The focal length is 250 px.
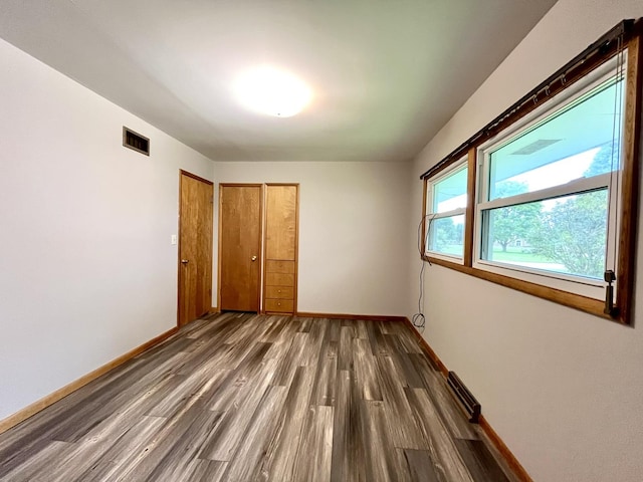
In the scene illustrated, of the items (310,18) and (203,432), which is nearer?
(310,18)

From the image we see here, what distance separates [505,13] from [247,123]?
7.28 feet

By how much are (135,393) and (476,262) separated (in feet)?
9.58

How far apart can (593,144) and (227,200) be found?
4.23 metres

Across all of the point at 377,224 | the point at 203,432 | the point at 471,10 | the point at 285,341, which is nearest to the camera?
the point at 471,10

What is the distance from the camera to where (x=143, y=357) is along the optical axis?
2650 mm

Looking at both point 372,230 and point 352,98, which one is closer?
point 352,98

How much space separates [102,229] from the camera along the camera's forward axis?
2320 millimetres

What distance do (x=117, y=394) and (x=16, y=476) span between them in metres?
0.70

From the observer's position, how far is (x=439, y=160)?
9.24 feet

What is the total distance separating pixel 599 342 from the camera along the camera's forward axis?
983 mm

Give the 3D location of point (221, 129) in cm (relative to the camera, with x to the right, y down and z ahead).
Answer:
(-113, -127, 289)

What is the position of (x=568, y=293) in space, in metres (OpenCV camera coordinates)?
(1.09, 0.23, 1.12)

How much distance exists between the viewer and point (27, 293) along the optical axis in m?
1.75

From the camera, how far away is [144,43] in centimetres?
158

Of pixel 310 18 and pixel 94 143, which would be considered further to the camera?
pixel 94 143

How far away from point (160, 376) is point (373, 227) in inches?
128

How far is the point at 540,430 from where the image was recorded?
1262mm

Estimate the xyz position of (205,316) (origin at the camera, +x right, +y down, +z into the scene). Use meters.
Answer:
(-1.85, 1.21, 4.05)

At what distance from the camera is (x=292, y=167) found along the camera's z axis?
418 cm

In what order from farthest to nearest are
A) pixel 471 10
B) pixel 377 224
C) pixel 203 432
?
pixel 377 224
pixel 203 432
pixel 471 10

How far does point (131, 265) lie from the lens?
8.67 feet

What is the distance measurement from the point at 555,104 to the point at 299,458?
236 cm
